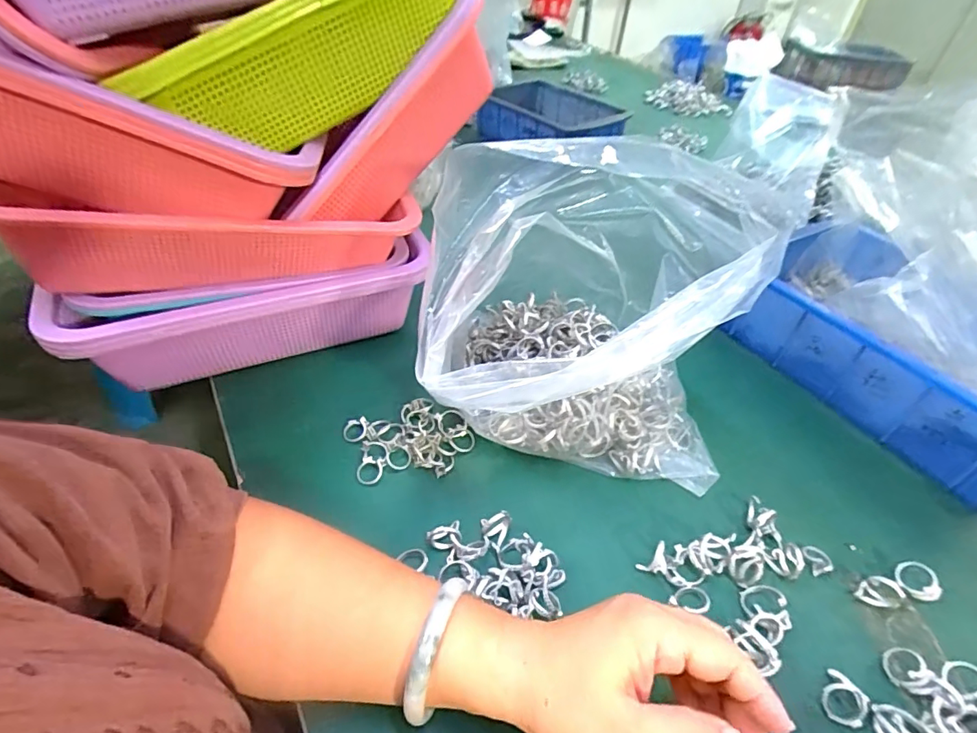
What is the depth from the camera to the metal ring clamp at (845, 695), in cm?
29.0
